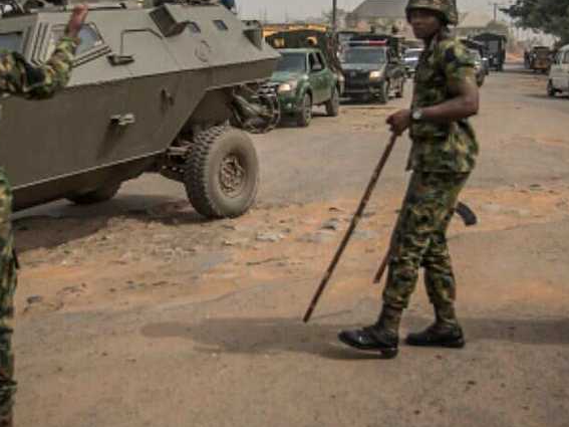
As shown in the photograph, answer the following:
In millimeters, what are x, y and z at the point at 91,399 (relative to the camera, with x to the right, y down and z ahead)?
(-828, 796, 3724)

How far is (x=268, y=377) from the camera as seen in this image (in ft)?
12.9

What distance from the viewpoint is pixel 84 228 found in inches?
310

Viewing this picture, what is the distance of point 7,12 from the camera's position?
6.78 meters

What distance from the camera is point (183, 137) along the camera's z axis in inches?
321

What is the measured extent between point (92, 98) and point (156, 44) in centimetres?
108

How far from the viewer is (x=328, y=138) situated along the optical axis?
14866 millimetres

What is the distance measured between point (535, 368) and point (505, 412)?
55cm

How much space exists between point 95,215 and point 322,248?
2780 mm

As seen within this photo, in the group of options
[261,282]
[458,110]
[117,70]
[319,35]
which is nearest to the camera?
[458,110]

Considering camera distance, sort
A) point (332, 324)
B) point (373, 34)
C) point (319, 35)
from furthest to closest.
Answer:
point (373, 34) > point (319, 35) > point (332, 324)

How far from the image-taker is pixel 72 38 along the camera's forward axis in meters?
3.27

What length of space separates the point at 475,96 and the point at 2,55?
2021 mm

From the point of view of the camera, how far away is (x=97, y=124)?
6644mm

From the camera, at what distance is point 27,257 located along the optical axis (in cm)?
677

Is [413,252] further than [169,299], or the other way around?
[169,299]

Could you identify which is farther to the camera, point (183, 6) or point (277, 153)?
point (277, 153)

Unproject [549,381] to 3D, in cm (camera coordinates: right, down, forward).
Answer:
(113, 71, 390)

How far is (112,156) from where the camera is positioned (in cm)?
694

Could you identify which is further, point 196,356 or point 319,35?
point 319,35

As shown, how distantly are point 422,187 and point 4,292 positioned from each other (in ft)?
6.32

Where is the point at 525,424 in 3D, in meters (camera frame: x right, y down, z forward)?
(0.91, 0.80, 3.47)

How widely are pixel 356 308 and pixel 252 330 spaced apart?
2.29ft
